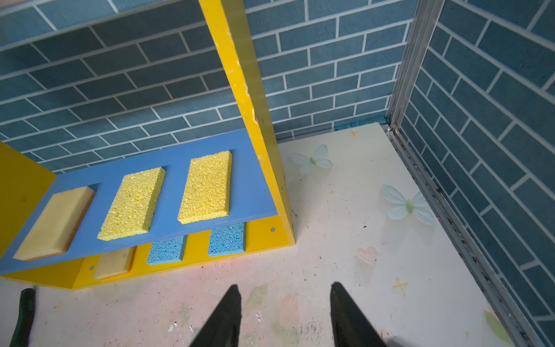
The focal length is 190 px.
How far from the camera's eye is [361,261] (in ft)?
1.228

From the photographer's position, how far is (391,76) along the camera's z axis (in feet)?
1.667

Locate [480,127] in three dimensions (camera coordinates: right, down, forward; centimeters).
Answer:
(35.4, -9.2, 34.9)

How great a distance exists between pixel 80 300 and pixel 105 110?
0.414 meters

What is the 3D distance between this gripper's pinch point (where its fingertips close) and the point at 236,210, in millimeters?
227

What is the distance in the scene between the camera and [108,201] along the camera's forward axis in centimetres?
36.8

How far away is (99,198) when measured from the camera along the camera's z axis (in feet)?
1.240

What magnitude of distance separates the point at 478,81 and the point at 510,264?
0.988ft

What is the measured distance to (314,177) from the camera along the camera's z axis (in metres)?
0.498

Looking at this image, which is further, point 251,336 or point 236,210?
point 251,336

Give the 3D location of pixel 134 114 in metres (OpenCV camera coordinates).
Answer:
(-0.383, -0.164, 0.504)

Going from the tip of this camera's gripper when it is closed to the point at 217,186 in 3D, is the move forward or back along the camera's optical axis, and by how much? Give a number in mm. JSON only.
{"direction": "forward", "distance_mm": 227}

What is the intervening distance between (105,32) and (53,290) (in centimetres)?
54.3

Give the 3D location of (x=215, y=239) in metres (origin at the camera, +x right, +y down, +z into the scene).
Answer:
(-0.145, 0.117, 0.420)

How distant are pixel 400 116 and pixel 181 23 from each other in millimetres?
582

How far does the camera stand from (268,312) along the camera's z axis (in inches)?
13.89

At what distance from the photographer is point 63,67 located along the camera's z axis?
1.341 feet

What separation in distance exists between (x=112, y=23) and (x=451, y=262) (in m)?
0.749

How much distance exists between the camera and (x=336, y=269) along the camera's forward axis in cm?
37.4

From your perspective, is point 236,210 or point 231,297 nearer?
point 231,297

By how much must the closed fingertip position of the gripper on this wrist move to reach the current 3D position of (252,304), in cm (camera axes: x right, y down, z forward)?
(-5.5, 16.4, 27.0)

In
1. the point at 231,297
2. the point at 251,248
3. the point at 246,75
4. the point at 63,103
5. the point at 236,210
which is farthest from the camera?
the point at 63,103

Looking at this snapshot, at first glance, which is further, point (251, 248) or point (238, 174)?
point (251, 248)

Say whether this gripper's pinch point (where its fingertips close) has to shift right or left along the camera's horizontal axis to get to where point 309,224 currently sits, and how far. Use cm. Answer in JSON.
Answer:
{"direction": "right", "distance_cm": 6.1}

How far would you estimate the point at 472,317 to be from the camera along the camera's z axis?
0.305m

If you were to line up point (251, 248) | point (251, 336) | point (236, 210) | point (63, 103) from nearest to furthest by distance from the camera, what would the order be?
point (236, 210) < point (251, 336) < point (251, 248) < point (63, 103)

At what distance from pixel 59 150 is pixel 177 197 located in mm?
525
